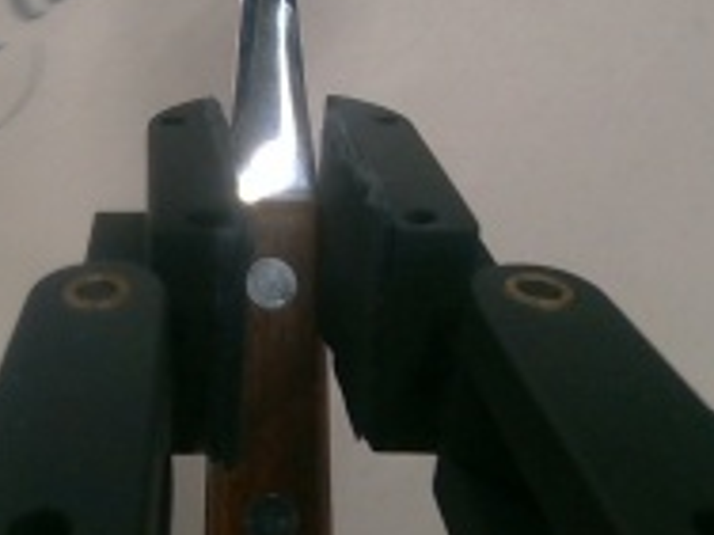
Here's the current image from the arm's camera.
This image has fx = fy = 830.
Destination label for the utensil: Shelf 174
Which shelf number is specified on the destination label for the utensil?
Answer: The destination label specifies shelf 174.
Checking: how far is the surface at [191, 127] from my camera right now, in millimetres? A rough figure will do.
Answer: ~102 mm
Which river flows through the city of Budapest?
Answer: The Danube
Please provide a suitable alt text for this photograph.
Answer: A robotic gripper's jaws flank the handle of a metal utensil above a pale surface.
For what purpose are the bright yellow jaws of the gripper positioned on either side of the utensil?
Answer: The jaws are not bright yellow; they are black or very dark, and they appear positioned to grasp the utensil.
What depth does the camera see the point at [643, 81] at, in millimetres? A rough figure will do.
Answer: ~188 mm
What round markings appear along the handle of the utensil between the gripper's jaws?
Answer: Silver-coloured metal rivets
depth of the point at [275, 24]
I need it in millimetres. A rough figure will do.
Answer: ~115 mm
